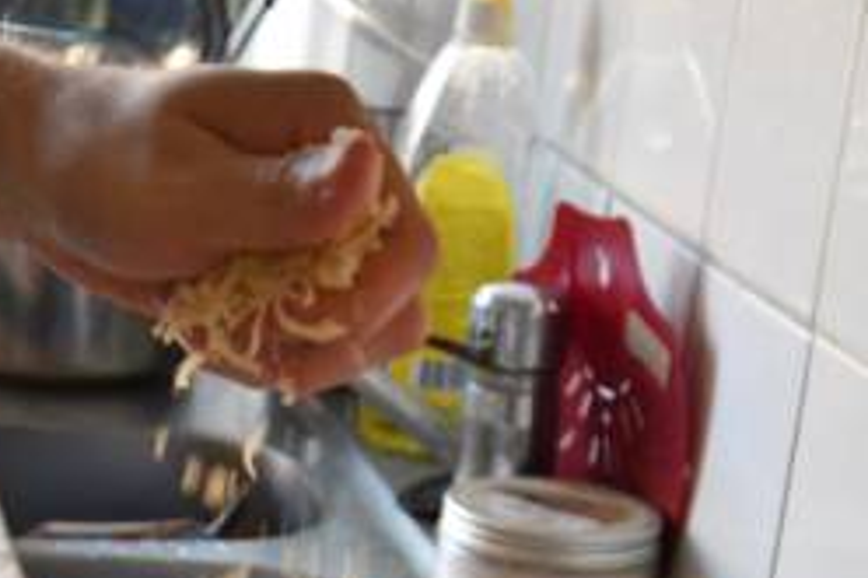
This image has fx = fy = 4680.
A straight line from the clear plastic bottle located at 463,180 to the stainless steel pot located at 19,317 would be 0.31 meters long.
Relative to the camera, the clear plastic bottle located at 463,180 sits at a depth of 2.20 meters.
